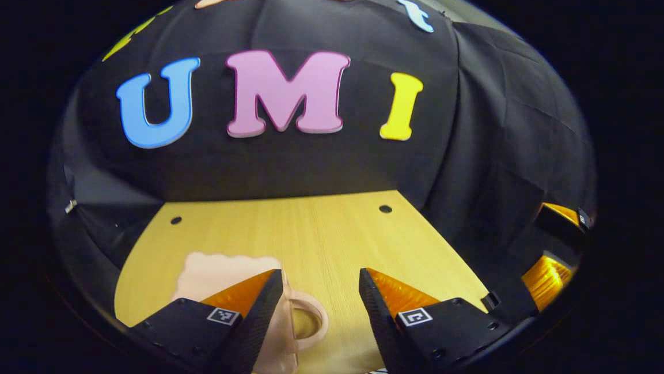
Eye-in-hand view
### Is the distance from the camera to the surface at (170, 146) smaller than the distance from the camera to the surface at (424, 82)? (Y/N)
Y

### is the surface at (391, 100) behind the surface at (452, 238) depth-wise
(Y/N)
N

### What's the camera's distance to the surface at (177, 207) in centimetres?
61 centimeters

### Give me the range from the camera to the surface at (410, 289). (in centimetres)
10 centimeters

